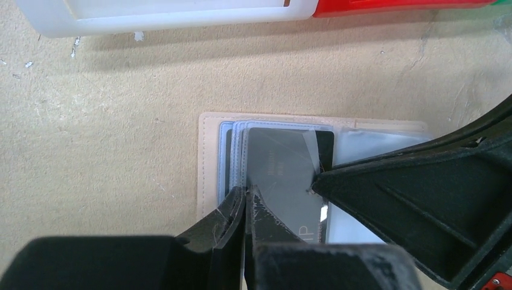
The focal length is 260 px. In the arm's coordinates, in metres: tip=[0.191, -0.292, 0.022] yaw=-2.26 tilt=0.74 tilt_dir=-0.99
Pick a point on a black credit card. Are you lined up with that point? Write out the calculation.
Black credit card: pixel (281, 171)
Spot straight below the gripper: (240, 184)
Gap right in the image ≈ 0.024 m
Gap up in the image ≈ 0.008 m
Image right, in the arm's axes = (cos(yaw), sin(yaw)) = (cos(-2.26), sin(-2.26)) = (-0.636, -0.772)
Image up, in the arm's axes = (-sin(yaw), cos(yaw)) = (0.772, -0.636)
Move = gap right * image right + gap up * image up = 0.024 * (-0.636, -0.772) + 0.008 * (0.772, -0.636) = (-0.009, -0.024) m
Target = tip + move = (0.191, -0.292) + (-0.009, -0.024) = (0.182, -0.316) m
Distance to move = sqrt((-0.009)^2 + (-0.024)^2) = 0.026 m
Lined up (within 0.02 m)? 0.026 >= 0.02, so no
